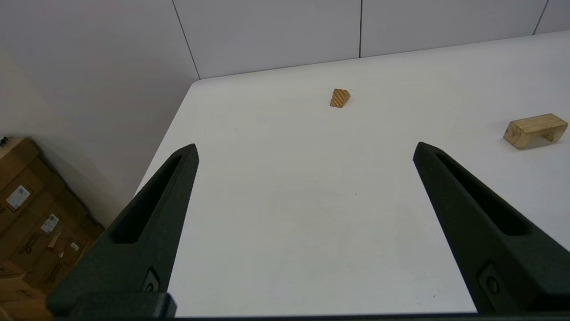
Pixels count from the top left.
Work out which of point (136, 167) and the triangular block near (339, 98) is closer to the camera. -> The triangular block near (339, 98) is nearer.
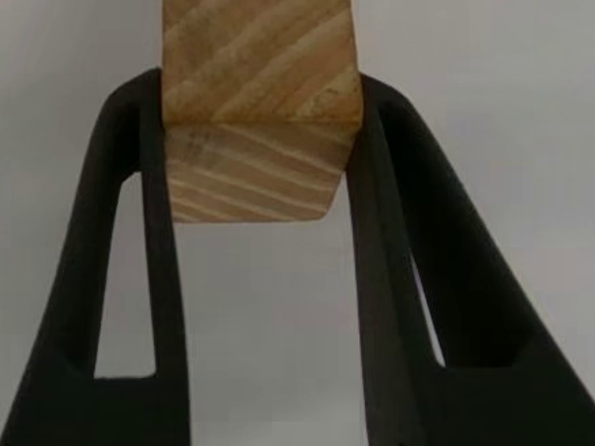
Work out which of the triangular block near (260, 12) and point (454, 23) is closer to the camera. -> The triangular block near (260, 12) is nearer.
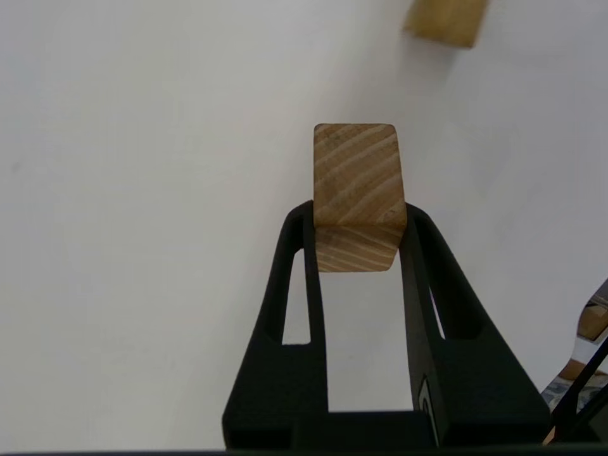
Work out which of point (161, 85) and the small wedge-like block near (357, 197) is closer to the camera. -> The small wedge-like block near (357, 197) is nearer.
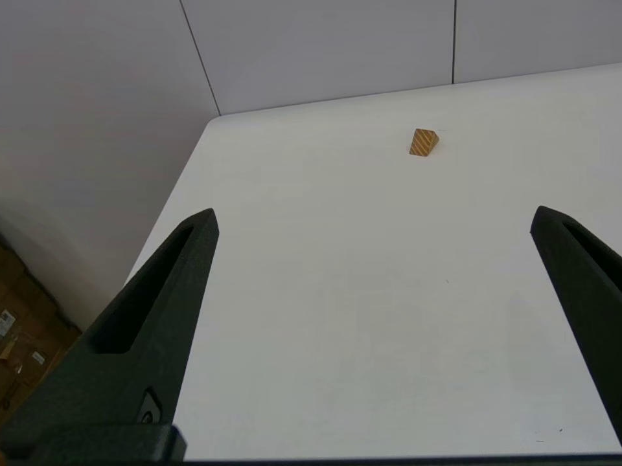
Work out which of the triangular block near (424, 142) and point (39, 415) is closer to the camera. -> Point (39, 415) is nearer.
